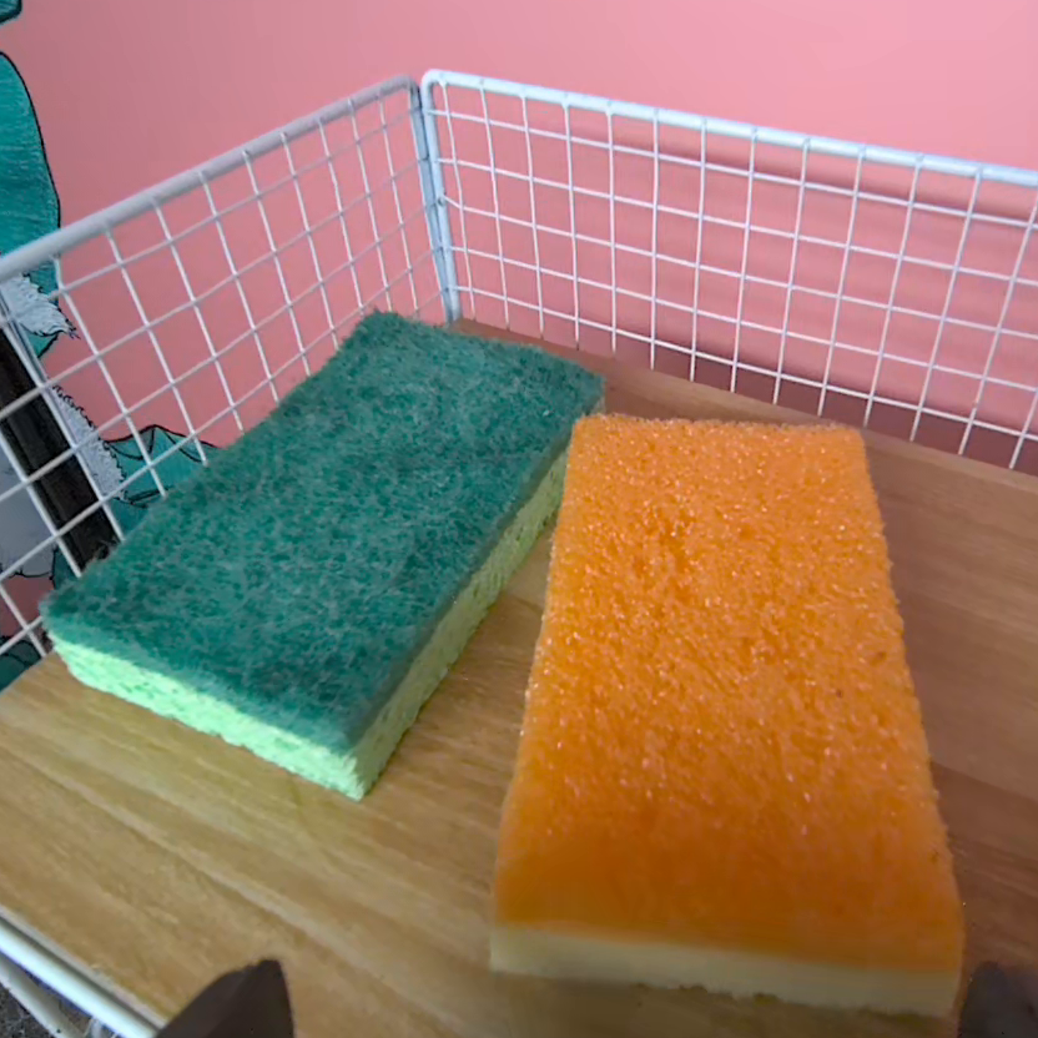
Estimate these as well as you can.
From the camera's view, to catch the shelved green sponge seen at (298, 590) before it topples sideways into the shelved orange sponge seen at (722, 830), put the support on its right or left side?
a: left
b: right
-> b
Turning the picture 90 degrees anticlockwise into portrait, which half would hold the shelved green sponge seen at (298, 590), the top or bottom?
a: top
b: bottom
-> b
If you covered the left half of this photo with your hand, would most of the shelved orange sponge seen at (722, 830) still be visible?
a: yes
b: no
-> a
